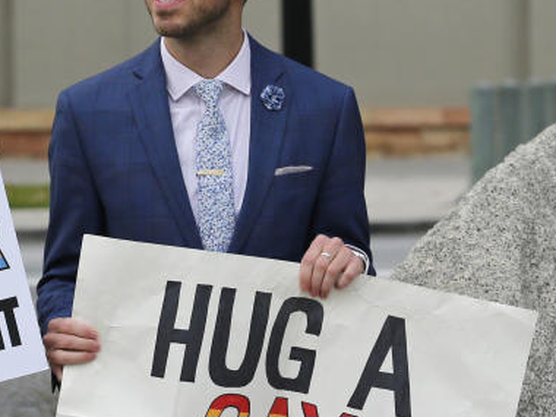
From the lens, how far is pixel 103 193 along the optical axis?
10.9ft

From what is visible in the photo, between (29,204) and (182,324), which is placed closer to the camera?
(182,324)

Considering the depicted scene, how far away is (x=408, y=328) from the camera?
10.7 feet

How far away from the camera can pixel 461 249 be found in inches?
144

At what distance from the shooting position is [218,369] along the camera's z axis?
3.25 m

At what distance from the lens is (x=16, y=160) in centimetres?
2481

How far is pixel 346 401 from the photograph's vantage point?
10.7 feet

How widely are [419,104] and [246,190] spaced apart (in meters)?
24.8

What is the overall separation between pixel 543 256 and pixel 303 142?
24.6 inches

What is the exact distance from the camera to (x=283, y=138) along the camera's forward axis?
3.31 metres

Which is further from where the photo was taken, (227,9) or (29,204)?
(29,204)

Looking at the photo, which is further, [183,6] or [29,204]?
[29,204]

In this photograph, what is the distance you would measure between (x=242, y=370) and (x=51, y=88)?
23.0 meters

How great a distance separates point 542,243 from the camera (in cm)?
369

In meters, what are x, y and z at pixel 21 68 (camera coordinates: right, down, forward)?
(-3.52, -1.93, 25.73)

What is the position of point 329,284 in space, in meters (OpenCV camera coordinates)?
(0.09, 0.13, 3.21)

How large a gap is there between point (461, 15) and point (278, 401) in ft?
82.5

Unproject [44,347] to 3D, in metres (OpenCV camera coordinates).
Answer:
(-0.41, 0.24, 3.27)

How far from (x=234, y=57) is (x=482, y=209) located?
2.14 ft

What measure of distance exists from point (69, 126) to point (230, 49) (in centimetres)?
32

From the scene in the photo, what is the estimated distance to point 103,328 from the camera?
10.6 feet
